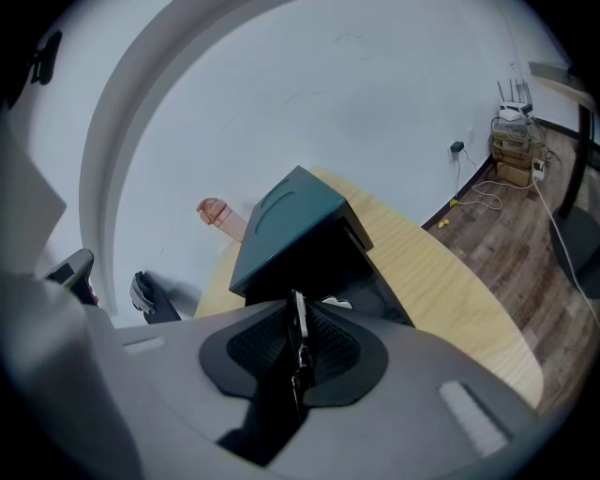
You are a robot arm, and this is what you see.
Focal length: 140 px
Measured in 3D, the distance from the teal lid @ (291,220) to the spot at (420,286) is 128 mm.
Measured from the camera, the teal lid @ (291,220) is 139 mm away.
The direct distance between the spot at (271,127) and the spot at (277,111) works out to 57 mm.
Depth-wise, the spot at (229,249) exceeds the spot at (277,111) by 187 mm.
The straight-line distance between the spot at (211,140) and the spot at (229,249) is 421 mm.
